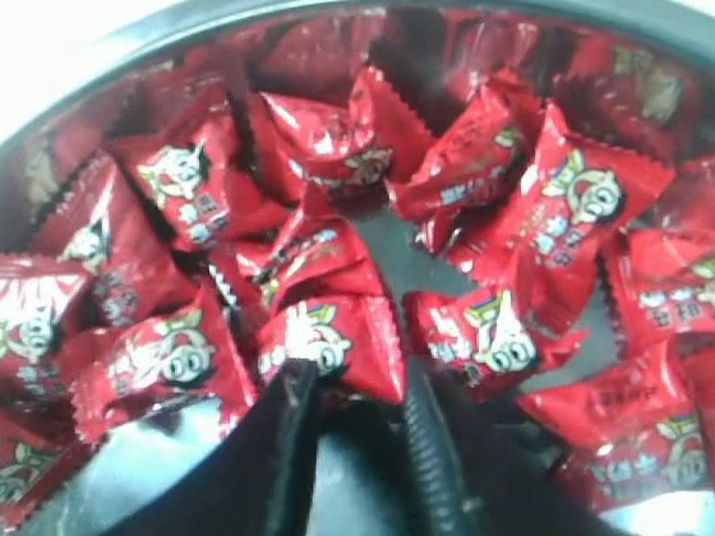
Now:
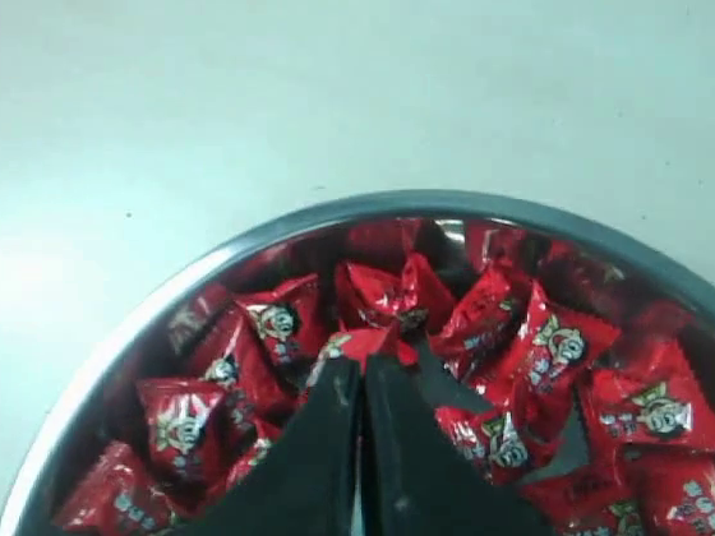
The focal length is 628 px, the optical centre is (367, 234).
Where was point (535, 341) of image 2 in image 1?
[547, 190]
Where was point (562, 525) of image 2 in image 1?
[585, 450]
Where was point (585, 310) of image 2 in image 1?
[624, 143]
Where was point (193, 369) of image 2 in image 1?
[45, 242]
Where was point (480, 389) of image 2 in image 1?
[465, 265]
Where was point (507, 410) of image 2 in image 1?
[504, 290]
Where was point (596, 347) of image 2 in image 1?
[638, 198]
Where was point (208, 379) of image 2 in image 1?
[68, 257]
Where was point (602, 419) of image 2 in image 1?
[643, 299]
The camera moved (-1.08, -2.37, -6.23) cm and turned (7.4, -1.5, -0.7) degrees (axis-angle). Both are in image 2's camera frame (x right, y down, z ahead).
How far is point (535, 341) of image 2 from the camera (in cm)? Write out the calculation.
In image 1: (547, 190)
Lens distortion: small
Corrected for the turn = (547, 190) rotated by (-7.4, 1.5, 0.7) degrees = (565, 274)
Parallax in y = 274 - 341 = -67 px
Pixels from centre = 274 - 234 = 40 px
Depth = (focal length * move down - pixels from centre * move ahead) / parallax = (628 * (-2.37) - 40 * (-6.23)) / (-67) = (-1488.36 - (-249.2)) / (-67) = -1239.16 / (-67) = 18.5 cm
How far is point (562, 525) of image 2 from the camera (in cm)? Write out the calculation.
In image 1: (585, 450)
Lens distortion: small
Corrected for the turn = (585, 450) rotated by (-7.4, 1.5, 0.7) degrees = (613, 551)
Parallax in x = 613 - 562 = 51 px
Pixels from centre = 613 - 367 = 246 px
Depth = (focal length * move right - pixels from centre * move ahead) / parallax = (628 * (-1.08) - 246 * (-6.23)) / 51 = (-678.24 - (-1532.58)) / 51 = 854.34 / 51 = 16.8 cm
